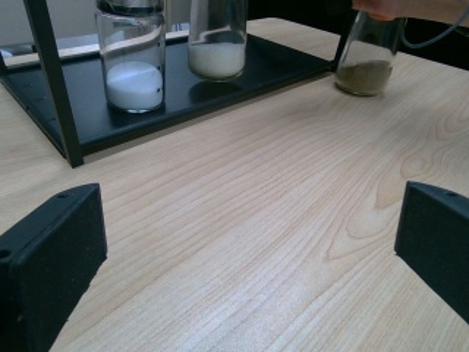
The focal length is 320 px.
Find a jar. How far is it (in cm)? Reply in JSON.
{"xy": [129, 18], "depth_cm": 26.6}
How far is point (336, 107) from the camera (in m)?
0.383
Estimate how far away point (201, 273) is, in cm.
18.0
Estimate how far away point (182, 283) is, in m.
0.173
